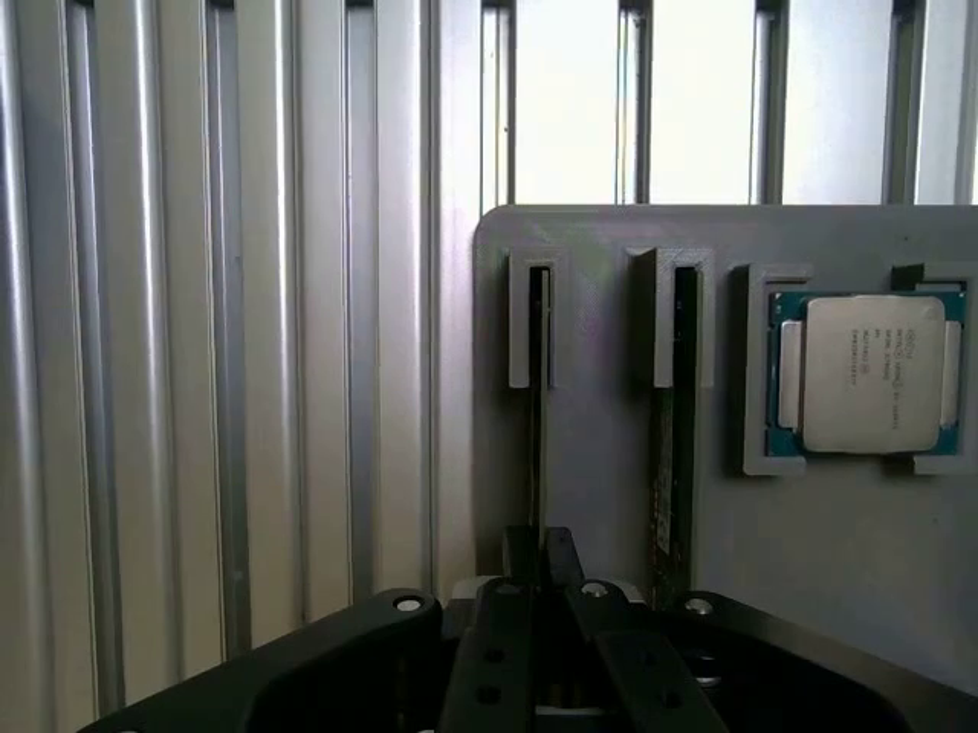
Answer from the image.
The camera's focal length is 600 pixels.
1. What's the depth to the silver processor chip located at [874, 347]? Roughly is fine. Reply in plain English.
The distance between the lens and the silver processor chip located at [874, 347] is 0.16 m.
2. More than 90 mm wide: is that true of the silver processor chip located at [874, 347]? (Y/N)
N
